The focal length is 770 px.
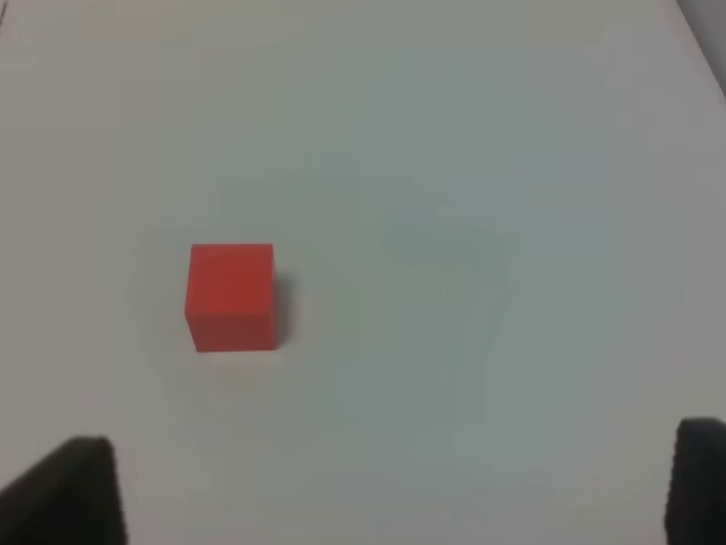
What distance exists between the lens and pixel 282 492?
0.36m

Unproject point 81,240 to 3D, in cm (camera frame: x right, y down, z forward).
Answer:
(-15.7, -1.8, 43.2)

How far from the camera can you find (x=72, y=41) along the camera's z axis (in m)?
0.53

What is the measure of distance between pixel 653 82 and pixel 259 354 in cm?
33.8

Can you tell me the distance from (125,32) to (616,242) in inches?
14.04

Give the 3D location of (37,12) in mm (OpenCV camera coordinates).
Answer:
(-229, -183, 546)

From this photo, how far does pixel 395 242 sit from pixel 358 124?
3.84 inches

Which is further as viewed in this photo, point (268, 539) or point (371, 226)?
point (371, 226)

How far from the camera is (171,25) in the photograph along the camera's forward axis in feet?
1.79

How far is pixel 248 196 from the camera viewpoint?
458 mm

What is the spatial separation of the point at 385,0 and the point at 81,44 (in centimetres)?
21.8

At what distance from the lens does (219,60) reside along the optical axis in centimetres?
52.7

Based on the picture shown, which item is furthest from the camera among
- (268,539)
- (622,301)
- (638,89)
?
(638,89)

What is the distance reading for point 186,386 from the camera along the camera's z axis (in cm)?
38.4

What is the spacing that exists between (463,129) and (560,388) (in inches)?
7.45

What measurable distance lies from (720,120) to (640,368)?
0.693 feet

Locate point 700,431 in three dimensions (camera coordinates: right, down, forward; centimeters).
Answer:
(4.8, 2.3, 11.0)

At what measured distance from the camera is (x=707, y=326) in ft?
1.39

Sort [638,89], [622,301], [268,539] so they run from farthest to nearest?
[638,89] → [622,301] → [268,539]

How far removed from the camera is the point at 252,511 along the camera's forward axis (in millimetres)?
350

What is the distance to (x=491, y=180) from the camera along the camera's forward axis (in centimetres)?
47.6

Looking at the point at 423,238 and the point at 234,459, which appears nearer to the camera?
the point at 234,459

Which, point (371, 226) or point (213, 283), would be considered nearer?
point (213, 283)
